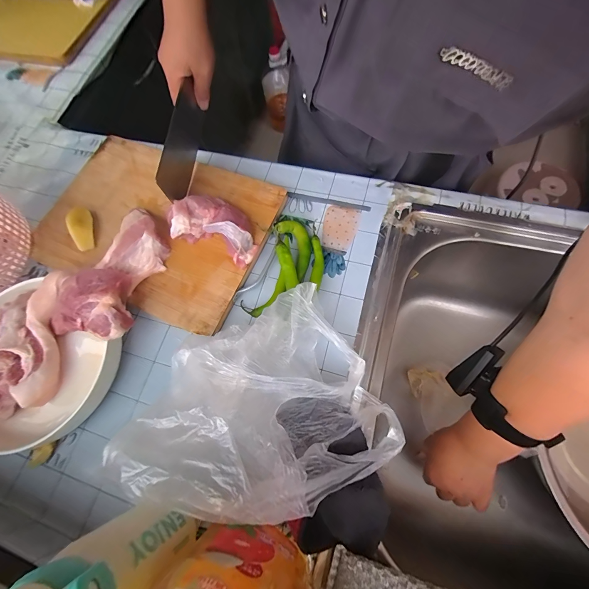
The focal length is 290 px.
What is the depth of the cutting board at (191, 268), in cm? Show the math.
Edges: (69, 184), (248, 271)
Physical span ≈ 28.2 cm
Apparent span = √((248 − 69)² + (271 − 184)²) = 199 px
Distance from the camera = focal length × physical span ÷ apparent span = 290 × 28.2 ÷ 199 = 41.1 cm
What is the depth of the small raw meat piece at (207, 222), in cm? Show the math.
Edges: (168, 210), (257, 248)
Physical span ≈ 12.9 cm
Apparent span = √((257 − 168)² + (248 − 210)²) = 97 px
Distance from the camera = focal length × physical span ÷ apparent span = 290 × 12.9 ÷ 97 = 38.6 cm
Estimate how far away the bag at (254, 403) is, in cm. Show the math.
Edges: (130, 495), (352, 348)
Physical span ≈ 26.6 cm
Apparent span = √((352 − 130)² + (495 − 348)²) = 266 px
Distance from the camera = focal length × physical span ÷ apparent span = 290 × 26.6 ÷ 266 = 29.0 cm
